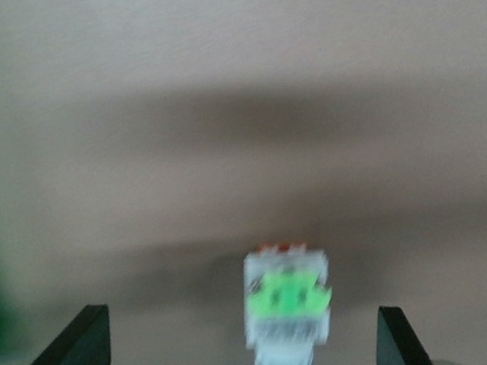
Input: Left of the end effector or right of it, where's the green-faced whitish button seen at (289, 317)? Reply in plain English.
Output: The green-faced whitish button seen at (289, 317)? right.
